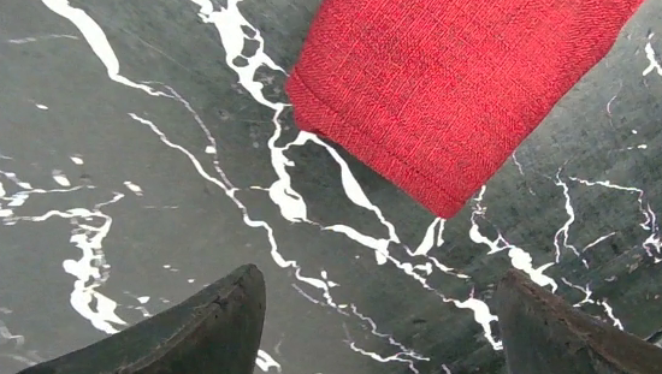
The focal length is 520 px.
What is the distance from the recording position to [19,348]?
26.1 cm

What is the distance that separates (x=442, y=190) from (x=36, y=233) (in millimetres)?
174

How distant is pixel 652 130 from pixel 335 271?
0.500 ft

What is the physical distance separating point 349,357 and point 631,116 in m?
0.17

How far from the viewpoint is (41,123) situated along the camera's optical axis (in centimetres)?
21.5

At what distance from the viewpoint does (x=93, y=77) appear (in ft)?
0.68

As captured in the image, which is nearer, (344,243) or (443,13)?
(443,13)

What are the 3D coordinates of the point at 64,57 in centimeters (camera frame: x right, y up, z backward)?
(-9.7, 4.7, -20.4)

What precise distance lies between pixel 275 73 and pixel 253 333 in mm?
105

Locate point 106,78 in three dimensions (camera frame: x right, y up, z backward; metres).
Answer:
(-0.083, 0.040, -0.207)

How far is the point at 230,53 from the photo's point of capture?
7.95 inches

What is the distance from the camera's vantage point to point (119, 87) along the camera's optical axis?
0.21 m

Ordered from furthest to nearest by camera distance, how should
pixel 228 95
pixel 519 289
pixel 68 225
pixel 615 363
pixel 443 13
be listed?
pixel 68 225
pixel 228 95
pixel 443 13
pixel 519 289
pixel 615 363

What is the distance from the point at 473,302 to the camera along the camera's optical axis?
24.7 centimetres

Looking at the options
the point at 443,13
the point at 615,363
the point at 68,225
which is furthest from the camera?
the point at 68,225

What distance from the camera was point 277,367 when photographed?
0.27 m

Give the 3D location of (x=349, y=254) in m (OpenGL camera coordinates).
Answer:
(0.009, -0.031, -0.237)

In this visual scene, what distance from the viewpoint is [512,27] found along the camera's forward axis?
169mm

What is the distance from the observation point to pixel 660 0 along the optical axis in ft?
0.62

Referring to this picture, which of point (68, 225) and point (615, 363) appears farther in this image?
point (68, 225)

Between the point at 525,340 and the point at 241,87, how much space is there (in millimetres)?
143

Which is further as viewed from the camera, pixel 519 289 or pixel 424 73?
pixel 424 73
